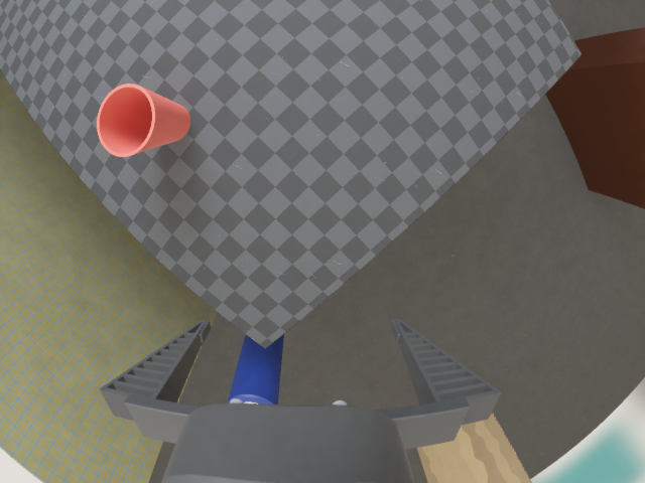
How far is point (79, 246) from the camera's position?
0.627m

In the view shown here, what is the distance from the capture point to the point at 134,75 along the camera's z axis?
290 millimetres

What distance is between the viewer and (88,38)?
26.0cm

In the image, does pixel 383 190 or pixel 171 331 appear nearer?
pixel 383 190

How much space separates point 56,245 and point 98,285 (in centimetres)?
15.9

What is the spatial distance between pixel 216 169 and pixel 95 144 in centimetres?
19.0

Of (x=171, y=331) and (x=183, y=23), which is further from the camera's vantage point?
(x=171, y=331)

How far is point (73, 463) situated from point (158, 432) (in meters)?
0.498

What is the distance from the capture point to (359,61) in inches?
12.04

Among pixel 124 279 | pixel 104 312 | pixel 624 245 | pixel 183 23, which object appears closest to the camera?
pixel 183 23

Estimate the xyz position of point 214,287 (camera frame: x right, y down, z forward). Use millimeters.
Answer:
(-149, 63, 393)

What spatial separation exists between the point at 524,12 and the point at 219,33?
42.6 centimetres

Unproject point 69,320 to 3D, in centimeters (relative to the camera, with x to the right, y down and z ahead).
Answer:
(-55.3, 17.3, 47.6)

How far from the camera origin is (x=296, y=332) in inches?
46.30

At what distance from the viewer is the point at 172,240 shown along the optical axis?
1.205ft

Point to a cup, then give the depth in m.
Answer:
(135, 120), 0.266 m

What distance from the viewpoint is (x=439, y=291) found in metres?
1.148

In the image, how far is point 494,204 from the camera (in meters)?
1.035
